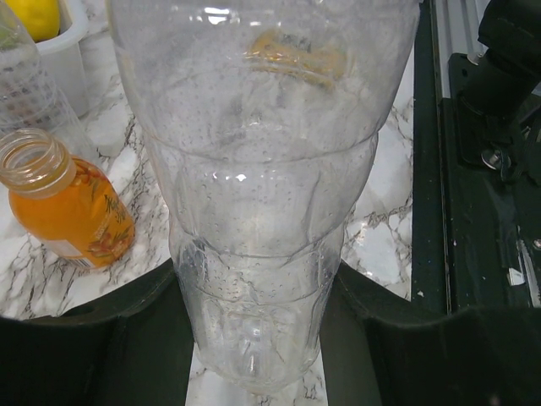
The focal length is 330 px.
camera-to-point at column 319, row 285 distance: 3.8 inches
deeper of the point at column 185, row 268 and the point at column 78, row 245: the point at column 78, row 245
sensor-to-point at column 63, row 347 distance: 2.0 inches
